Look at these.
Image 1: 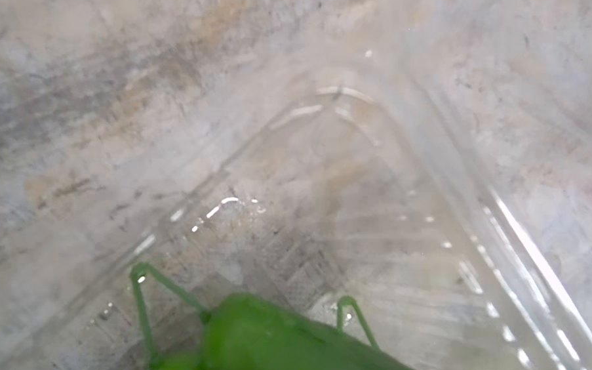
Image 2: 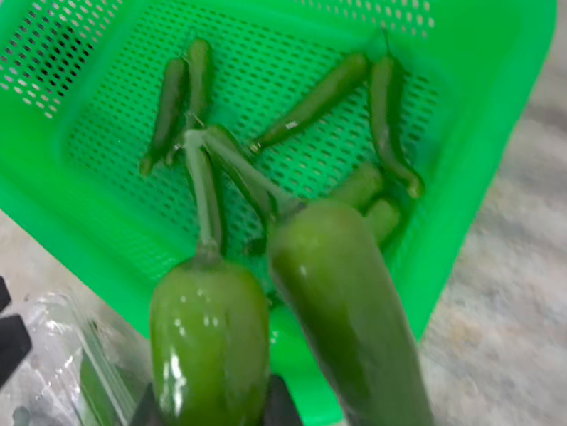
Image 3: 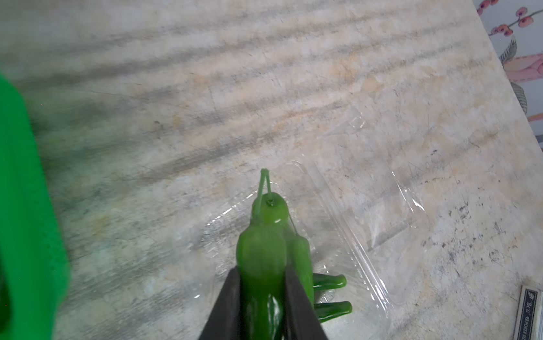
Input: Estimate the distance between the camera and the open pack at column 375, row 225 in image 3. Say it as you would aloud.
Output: Twenty-seven centimetres.
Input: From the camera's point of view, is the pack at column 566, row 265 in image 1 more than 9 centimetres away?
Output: Yes.
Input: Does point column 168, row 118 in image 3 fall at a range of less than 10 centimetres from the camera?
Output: No.
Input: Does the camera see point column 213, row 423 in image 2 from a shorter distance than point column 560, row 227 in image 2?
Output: Yes.
